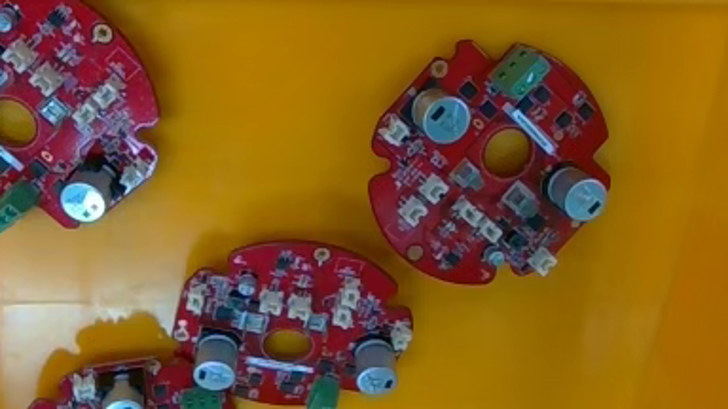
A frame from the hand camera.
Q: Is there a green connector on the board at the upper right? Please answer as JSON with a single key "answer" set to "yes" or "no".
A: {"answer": "yes"}
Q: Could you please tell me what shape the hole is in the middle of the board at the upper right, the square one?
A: The hole is actually round, not square.
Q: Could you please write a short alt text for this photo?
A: Red circuit boards with mounted components lie scattered on a yellow-orange surface.
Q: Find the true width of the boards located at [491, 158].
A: roughly 0.090 m
